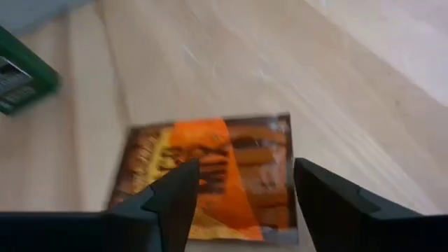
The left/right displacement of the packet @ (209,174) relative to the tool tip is 2.0 cm left.
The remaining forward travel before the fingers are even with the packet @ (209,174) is 1.5 cm.
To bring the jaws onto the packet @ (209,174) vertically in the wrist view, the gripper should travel 1.5 cm down.
